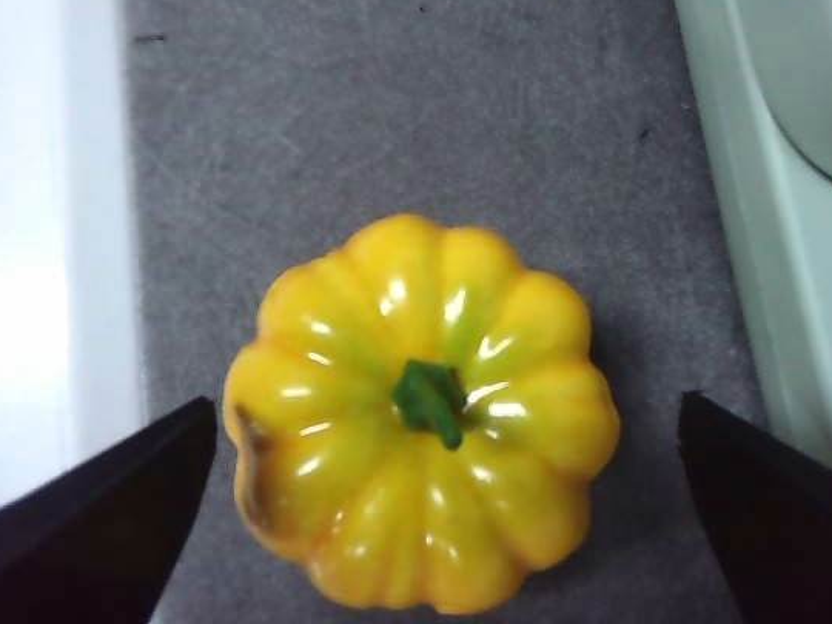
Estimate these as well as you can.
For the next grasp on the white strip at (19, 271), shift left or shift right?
left
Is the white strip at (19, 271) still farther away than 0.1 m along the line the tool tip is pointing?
no
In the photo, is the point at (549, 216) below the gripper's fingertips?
no
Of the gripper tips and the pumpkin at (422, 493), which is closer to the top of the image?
the gripper tips
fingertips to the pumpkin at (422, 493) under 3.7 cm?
yes
